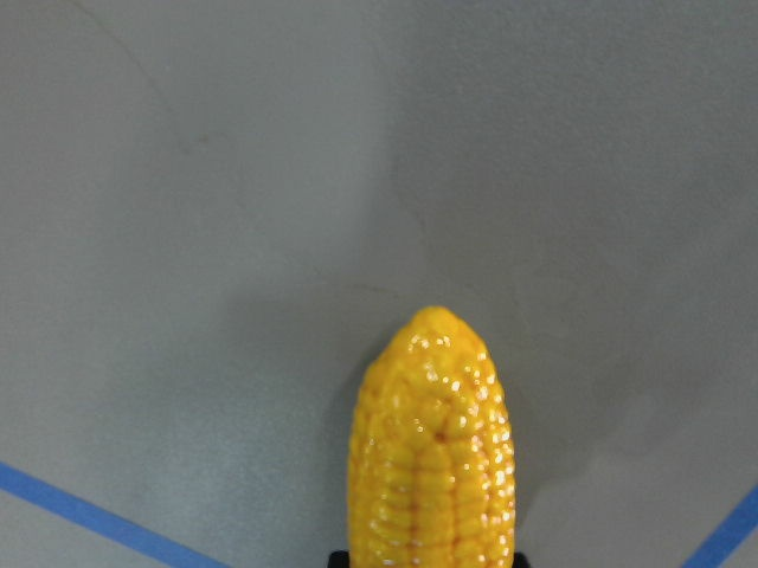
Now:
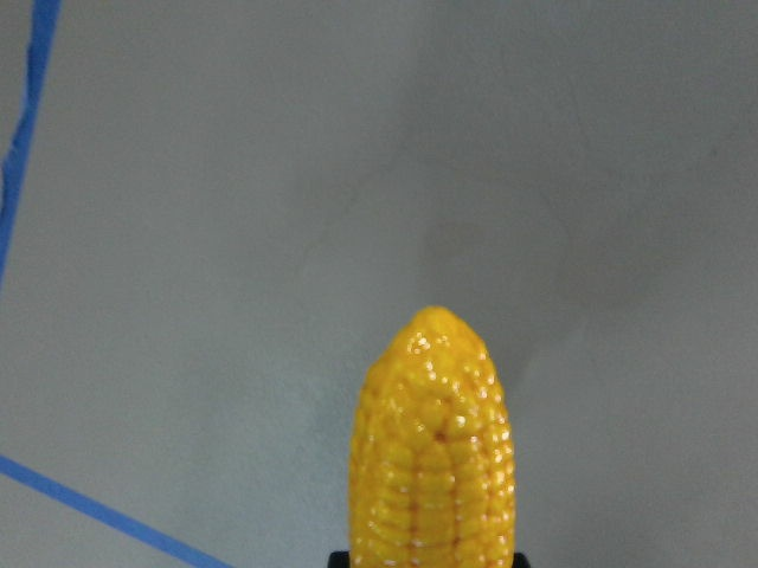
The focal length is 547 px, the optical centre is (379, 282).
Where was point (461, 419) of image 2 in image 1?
moved
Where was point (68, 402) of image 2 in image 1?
out of view
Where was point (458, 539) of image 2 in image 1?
moved
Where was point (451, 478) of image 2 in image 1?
moved
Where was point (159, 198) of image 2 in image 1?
out of view
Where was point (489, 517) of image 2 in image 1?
moved
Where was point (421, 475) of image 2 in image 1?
moved
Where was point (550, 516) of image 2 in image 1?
[342, 314]
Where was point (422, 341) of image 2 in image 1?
moved
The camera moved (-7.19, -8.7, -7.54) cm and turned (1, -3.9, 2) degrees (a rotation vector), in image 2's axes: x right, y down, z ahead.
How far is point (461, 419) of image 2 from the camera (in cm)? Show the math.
In image 1: it moved, so can't triangulate
Estimated depth: about 14.0 cm
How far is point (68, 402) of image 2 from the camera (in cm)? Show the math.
In image 1: out of view, so can't triangulate
Estimated depth: about 25.0 cm
